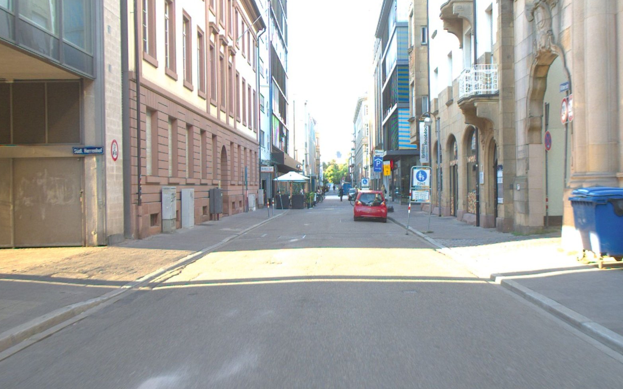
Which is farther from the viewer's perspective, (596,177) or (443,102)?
(443,102)

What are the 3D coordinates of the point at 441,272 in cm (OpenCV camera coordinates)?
(248, 143, 1217)

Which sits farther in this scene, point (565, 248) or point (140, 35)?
point (140, 35)

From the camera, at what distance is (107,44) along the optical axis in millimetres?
17348

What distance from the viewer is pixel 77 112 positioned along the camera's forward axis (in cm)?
1731

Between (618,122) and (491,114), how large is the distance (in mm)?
7914

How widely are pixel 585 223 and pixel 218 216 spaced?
2315 cm

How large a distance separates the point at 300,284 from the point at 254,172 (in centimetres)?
3684

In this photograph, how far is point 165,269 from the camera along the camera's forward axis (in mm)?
13468

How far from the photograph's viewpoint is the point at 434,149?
113ft

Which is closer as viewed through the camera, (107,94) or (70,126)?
(107,94)

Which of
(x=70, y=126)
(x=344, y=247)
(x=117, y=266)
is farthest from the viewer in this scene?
(x=70, y=126)

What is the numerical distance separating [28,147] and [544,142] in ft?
48.1

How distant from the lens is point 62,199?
1734cm

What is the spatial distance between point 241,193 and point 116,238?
74.4ft

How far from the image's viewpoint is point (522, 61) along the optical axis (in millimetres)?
18952

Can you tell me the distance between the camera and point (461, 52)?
26.3m

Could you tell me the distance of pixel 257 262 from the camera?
14313mm

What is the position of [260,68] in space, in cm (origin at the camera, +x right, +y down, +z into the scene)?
(-416, -976, 5222)

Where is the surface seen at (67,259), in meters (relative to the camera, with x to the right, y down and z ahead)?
(-5.36, 1.36, 14.41)

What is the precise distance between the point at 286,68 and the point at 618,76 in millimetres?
68776

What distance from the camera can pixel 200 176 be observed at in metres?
28.6

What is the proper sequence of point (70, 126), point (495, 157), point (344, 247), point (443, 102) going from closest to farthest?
point (344, 247) → point (70, 126) → point (495, 157) → point (443, 102)
